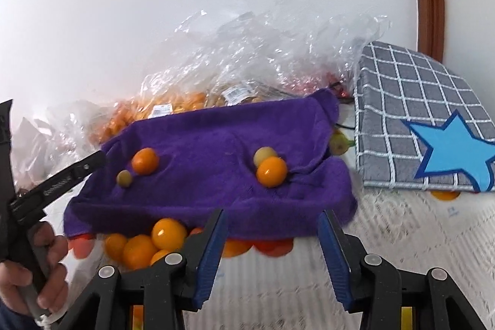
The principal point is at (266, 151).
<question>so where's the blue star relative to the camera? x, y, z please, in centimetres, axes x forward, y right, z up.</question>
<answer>(23.0, 23.0, 0.9)</answer>
